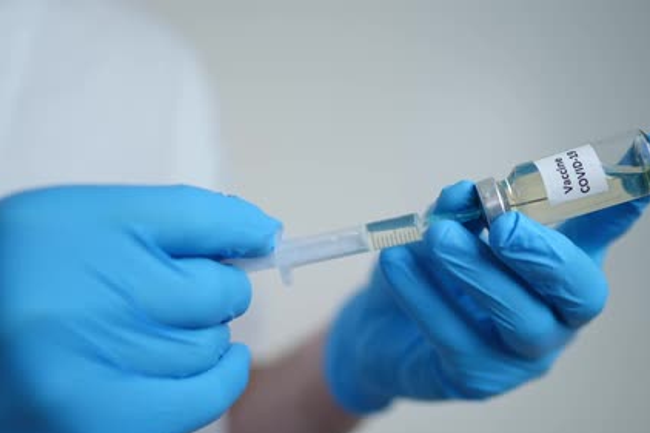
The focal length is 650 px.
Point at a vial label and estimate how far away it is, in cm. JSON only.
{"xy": [572, 174], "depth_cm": 18.6}
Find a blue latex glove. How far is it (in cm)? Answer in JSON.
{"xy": [473, 305], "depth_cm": 23.9}
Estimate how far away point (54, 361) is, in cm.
16.5
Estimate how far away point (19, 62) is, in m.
0.217
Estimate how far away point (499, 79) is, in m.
0.306
